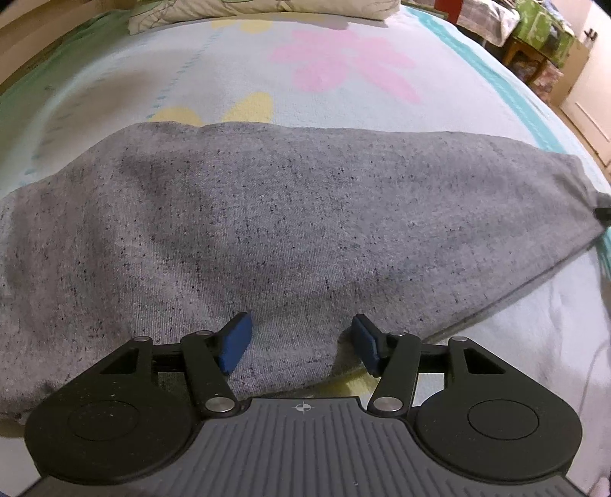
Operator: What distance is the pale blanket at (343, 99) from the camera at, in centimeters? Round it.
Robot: 27 centimeters
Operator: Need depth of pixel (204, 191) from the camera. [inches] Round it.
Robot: 6 inches
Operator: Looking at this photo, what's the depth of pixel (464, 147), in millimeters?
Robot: 193 millimeters
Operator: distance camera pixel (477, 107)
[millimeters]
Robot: 325 millimeters
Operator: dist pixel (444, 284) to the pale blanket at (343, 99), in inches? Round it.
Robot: 9 inches
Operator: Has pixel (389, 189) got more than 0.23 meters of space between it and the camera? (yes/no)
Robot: No
